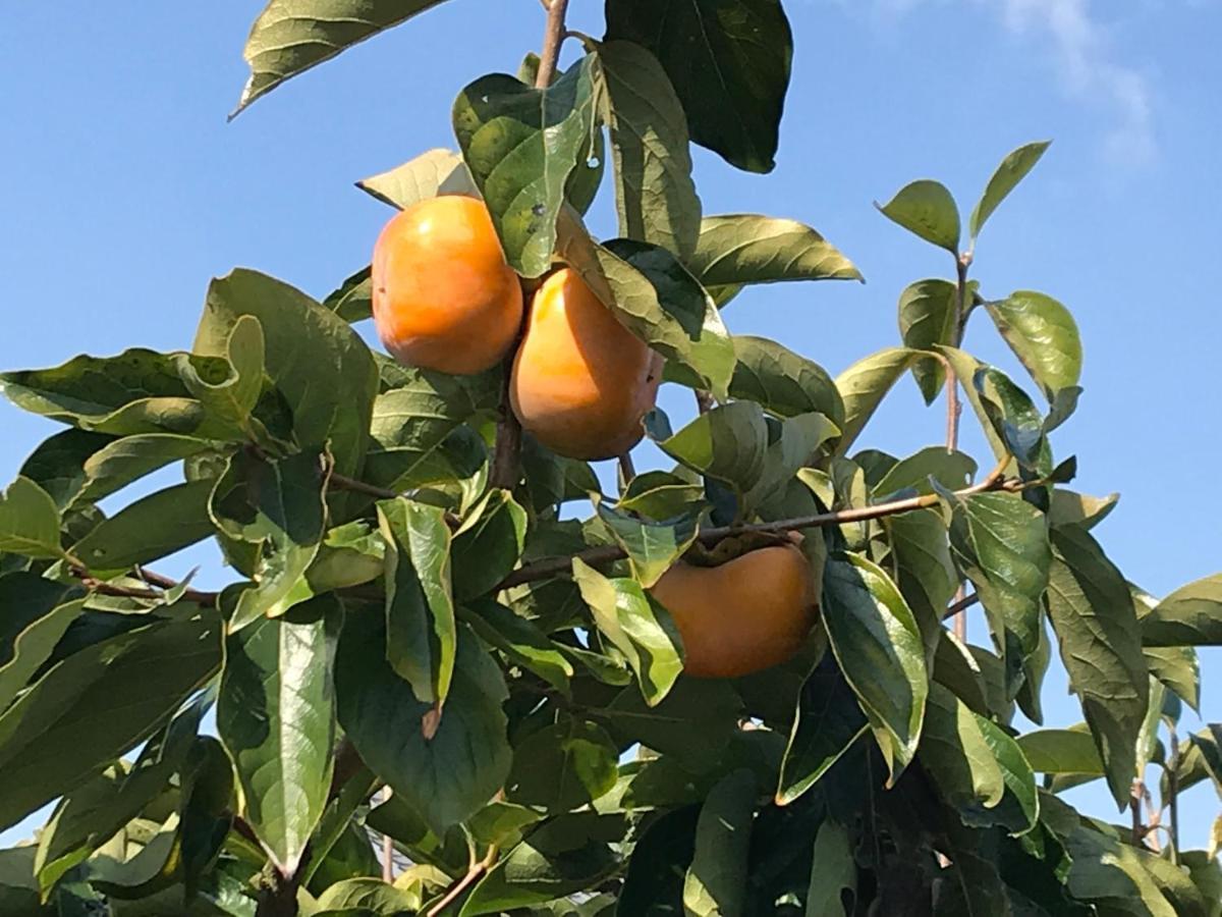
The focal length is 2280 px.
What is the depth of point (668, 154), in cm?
101.3
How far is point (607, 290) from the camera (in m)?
0.934
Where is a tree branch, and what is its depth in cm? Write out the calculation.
Position in the image: (768, 530)
Opposite edges: (500, 585), (1028, 485)
Size in the image = √((1028 − 500)² + (585 − 485)²) = 537 px
Physical size ≈ 22.3 cm
Depth = focal length × physical size ÷ size in the image = 2280 × 22.3 ÷ 537 = 94.7 cm
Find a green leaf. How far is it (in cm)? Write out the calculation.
Position in the image: (1099, 649)
Opposite edges: (1071, 527), (1125, 803)
Size in the image = √((1125 − 1071)² + (803 − 527)²) = 281 px
Physical size ≈ 12.6 cm
Depth = focal length × physical size ÷ size in the image = 2280 × 12.6 ÷ 281 = 102.2 cm
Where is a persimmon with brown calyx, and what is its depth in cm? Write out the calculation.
Position in the image: (580, 373)
Opposite edges: (551, 275), (605, 456)
Size in the image = √((605 − 551)² + (456 − 275)²) = 189 px
Physical size ≈ 7.9 cm
Depth = focal length × physical size ÷ size in the image = 2280 × 7.9 ÷ 189 = 95.3 cm
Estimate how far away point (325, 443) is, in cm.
91.5
